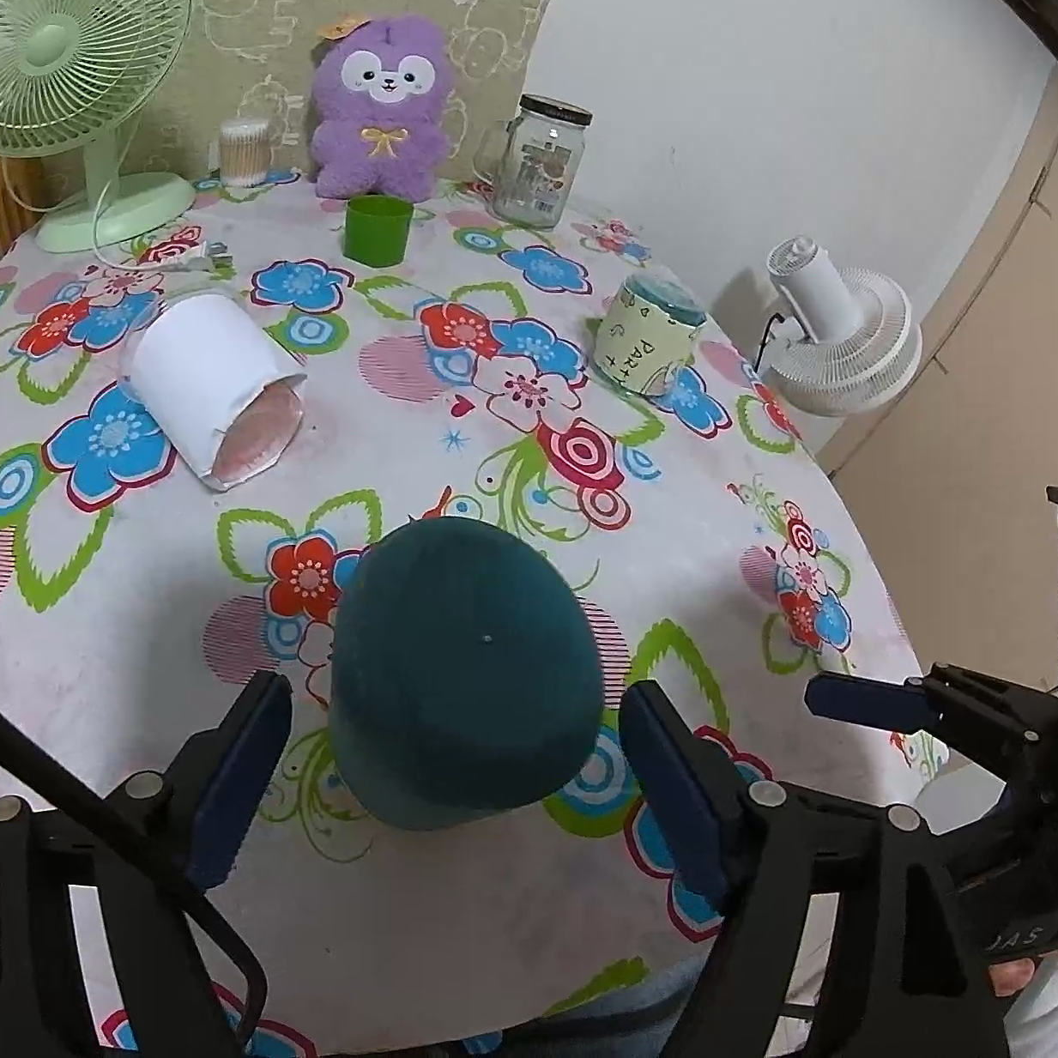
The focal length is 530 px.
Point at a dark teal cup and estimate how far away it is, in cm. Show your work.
Pixel: (464, 630)
Endpoints: (331, 674), (603, 674)
Size in the image = 603 - 331 = 272 px
Actual size ≈ 5.4 cm
Distance from the camera = focal length × actual size / size in the image = 530 × 5.4 / 272 = 10.5 cm
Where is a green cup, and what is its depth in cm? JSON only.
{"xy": [378, 231], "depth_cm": 34.4}
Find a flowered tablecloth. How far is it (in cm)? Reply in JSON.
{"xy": [361, 424], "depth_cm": 27.3}
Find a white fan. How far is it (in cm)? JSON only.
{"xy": [842, 338], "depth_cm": 58.7}
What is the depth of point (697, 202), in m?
0.60
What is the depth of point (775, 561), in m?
0.28
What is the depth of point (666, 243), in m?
0.66
